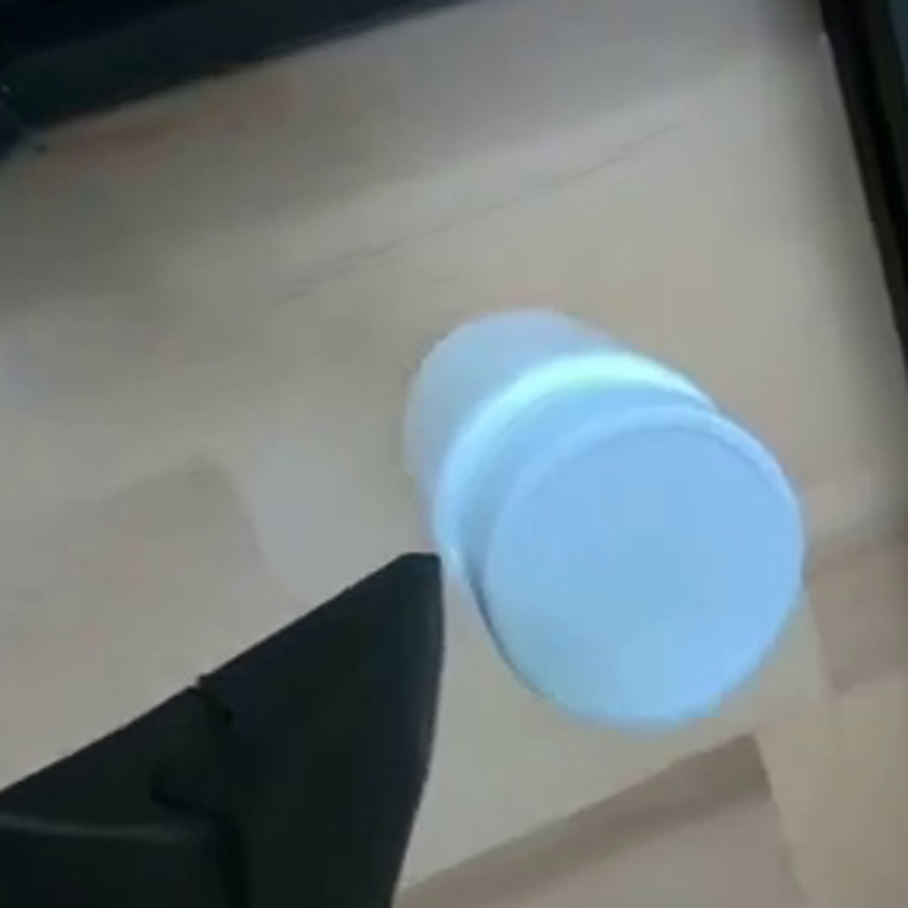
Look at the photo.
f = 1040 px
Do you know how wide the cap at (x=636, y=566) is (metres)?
0.032 m

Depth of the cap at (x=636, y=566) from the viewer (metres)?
0.108 m

